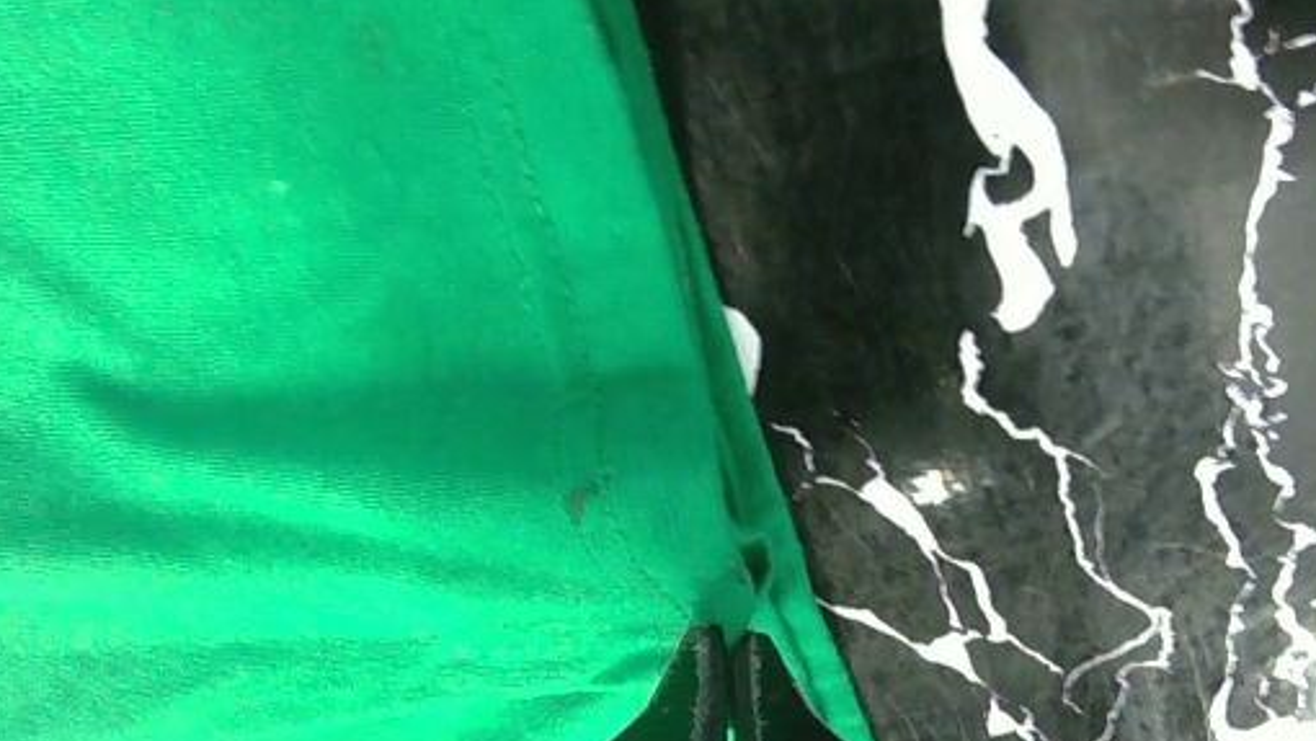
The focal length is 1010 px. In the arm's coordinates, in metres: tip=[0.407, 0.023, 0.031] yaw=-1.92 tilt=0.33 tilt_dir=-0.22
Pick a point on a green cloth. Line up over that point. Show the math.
Green cloth: pixel (241, 357)
Going straight down, the gripper lands at: (731, 620)
Error right in the image ≈ -0.066 m
Error up in the image ≈ 0.043 m
Image right, in the arm's axes = (cos(yaw), sin(yaw)) = (cos(-1.92), sin(-1.92)) = (-0.342, -0.940)
Image up, in the arm's axes = (-sin(yaw), cos(yaw)) = (0.940, -0.342)
Move = error right × image right + error up × image up = -0.066 × (-0.342, -0.940) + 0.043 × (0.940, -0.342) = (0.063, 0.047) m
Goal = tip + move = (0.407, 0.023) + (0.063, 0.047) = (0.470, 0.070) m
Distance to move = √(0.063² + 0.047²) = 0.079 m
Lined up before the move (within 0.02 m)? 0.079 ≥ 0.02, so no
